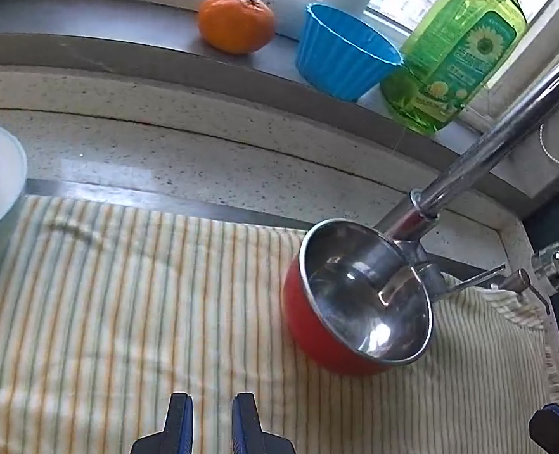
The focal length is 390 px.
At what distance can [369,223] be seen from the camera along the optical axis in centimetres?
43.7

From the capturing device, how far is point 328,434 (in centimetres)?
23.5

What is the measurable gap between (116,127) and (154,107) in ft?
0.14

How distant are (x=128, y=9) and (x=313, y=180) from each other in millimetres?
277

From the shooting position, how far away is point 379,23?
0.48m

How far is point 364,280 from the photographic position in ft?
0.97

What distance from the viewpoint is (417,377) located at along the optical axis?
300 mm

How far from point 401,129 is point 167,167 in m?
0.27

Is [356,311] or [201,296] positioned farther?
[356,311]

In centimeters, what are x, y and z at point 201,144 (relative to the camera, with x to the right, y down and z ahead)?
(-7.8, -8.7, 39.2)

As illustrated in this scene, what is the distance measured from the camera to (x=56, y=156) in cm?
30.9

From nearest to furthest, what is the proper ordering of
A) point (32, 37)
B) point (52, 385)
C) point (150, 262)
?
point (52, 385)
point (150, 262)
point (32, 37)

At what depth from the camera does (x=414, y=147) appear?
0.46m

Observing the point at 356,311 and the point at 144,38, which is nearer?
the point at 356,311

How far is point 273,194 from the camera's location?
39.3cm

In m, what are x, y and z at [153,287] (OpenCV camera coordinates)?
(-0.082, 0.039, 0.243)

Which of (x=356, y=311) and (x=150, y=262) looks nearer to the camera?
(x=150, y=262)

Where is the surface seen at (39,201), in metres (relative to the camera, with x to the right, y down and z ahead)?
(-0.169, -0.025, 0.242)

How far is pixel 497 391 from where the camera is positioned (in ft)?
1.11

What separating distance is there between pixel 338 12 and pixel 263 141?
7.10 inches

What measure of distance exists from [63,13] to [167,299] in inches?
12.36

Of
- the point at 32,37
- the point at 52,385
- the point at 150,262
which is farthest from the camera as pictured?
the point at 32,37

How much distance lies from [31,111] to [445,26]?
44.4 cm
